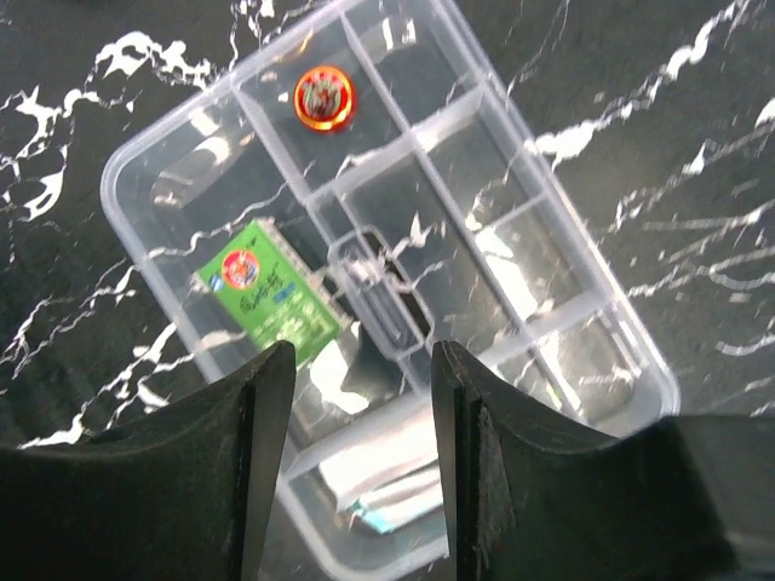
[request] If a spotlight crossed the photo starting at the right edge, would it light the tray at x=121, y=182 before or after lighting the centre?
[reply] After.
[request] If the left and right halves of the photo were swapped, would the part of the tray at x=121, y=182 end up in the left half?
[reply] No.
